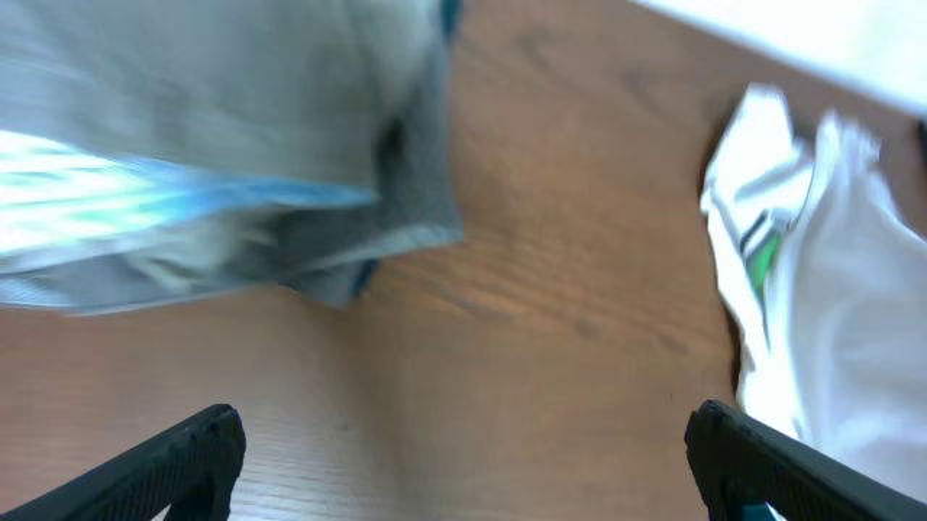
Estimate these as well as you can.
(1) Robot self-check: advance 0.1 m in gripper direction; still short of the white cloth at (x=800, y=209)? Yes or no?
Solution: yes
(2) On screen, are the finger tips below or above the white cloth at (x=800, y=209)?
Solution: below
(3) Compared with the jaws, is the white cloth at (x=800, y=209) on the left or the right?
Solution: right
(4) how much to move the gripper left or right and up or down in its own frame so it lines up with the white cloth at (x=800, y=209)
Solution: right by 0.290 m, down by 0.066 m
